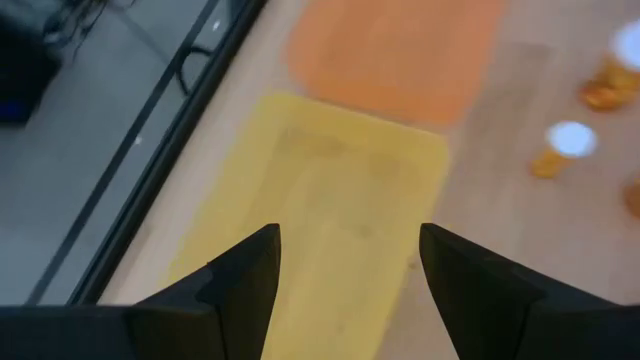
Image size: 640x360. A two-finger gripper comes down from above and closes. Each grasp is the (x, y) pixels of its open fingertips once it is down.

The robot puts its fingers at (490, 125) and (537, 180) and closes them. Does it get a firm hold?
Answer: No

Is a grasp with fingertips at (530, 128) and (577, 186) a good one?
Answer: Yes

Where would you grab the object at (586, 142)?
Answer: [[529, 136], [582, 173]]

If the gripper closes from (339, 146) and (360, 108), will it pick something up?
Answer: Yes

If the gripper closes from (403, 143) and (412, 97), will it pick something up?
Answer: No

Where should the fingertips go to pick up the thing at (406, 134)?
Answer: [[326, 142], [333, 101]]

